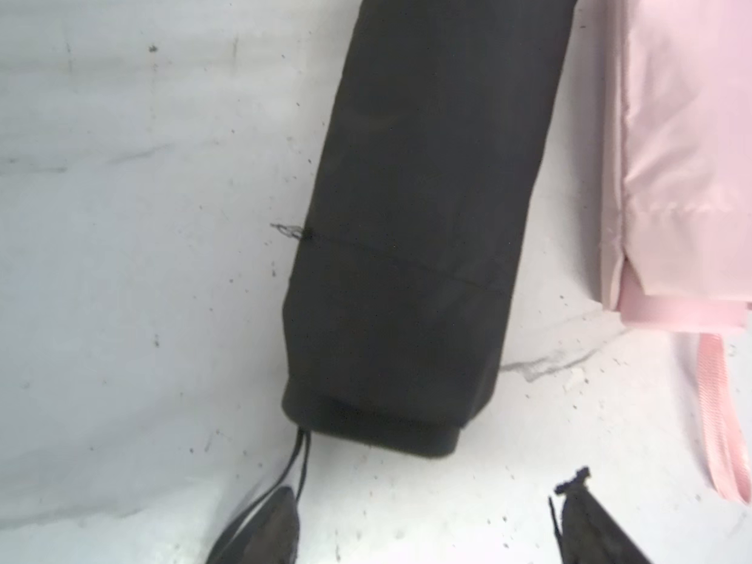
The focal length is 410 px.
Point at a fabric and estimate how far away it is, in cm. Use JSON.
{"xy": [412, 241], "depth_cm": 11.7}
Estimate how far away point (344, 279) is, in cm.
11.3
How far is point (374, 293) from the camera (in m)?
0.11
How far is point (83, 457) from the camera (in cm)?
11.7
